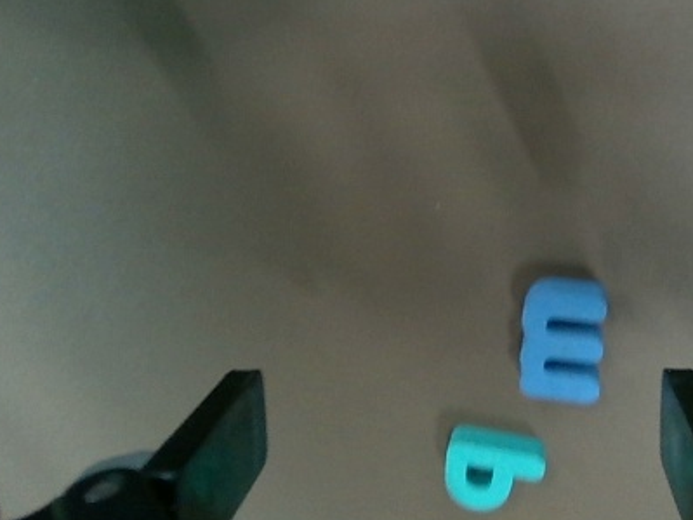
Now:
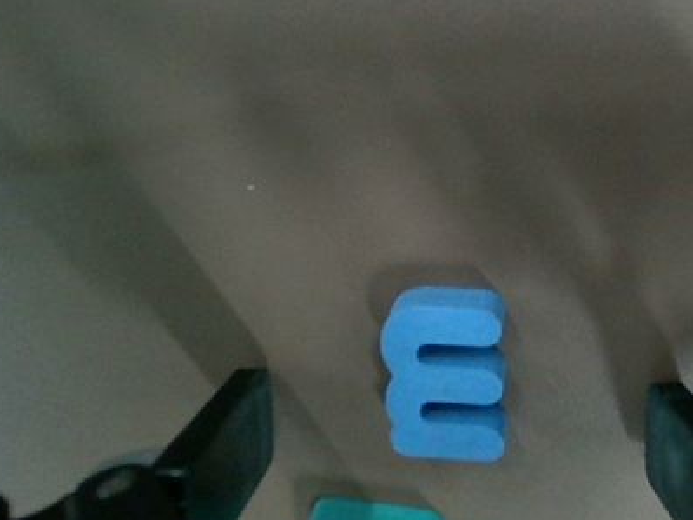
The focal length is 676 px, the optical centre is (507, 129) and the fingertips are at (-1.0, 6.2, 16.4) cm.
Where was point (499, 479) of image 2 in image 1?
[590, 418]
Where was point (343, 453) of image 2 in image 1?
[480, 392]
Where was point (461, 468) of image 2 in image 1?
[563, 409]
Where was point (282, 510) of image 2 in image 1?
[427, 433]
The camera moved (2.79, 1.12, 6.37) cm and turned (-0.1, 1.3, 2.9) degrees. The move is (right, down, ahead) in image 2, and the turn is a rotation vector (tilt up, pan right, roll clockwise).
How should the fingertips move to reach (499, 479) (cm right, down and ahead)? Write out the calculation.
Same point in image 1: (590, 418)
Lens distortion: small
Without the rotation = (590, 418) rotated by (0.1, -1.3, -2.9) degrees = (589, 412)
Disparity in x = 589 - 499 = 90 px
Pixels from centre = 589 - 507 = 82 px
Depth = (focal length × move right - pixels from centre × move ahead) / disparity = (676 × 2.79 - 82 × 6.37) / 90 = (1886.04 - 522.34) / 90 = 1363.7 / 90 = 15.2 cm
Right of the camera = (x - centre x) × depth / focal length = (499 - 507) × 15.2 / 676 = -0.2 cm
Down from the camera = (y - centre y) × depth / focal length = (479 - 129) × 15.2 / 676 = 7.9 cm
From the fingertips = (right, down, depth) - fingertips = (-0.2, 7.9, 15.2) - (-1.0, 6.2, 16.4) = (0.8, 1.7, -1.2) cm
Is that point where the fingertips would close? maybe
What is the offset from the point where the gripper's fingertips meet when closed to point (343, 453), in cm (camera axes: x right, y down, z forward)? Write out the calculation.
Same point in image 1: (480, 392)
Lens distortion: small
Without the rotation = (480, 392) rotated by (0.1, -1.3, -2.9) degrees = (478, 392)
Disparity in x = 478 - 343 = 135 px
Pixels from centre = 478 - 507 = -29 px
Depth = (focal length × move right - pixels from centre × move ahead) / disparity = (676 × 2.79 - (-29) × 6.37) / 135 = (1886.04 - (-184.73)) / 135 = 2070.77 / 135 = 15.3 cm
Right of the camera = (x - centre x) × depth / focal length = (343 - 507) × 15.3 / 676 = -3.7 cm
Down from the camera = (y - centre y) × depth / focal length = (453 - 129) × 15.3 / 676 = 7.3 cm
From the fingertips = (right, down, depth) - fingertips = (-3.7, 7.3, 15.3) - (-1.0, 6.2, 16.4) = (-2.7, 1.1, -1.1) cm
Is that point where the fingertips would close? maybe
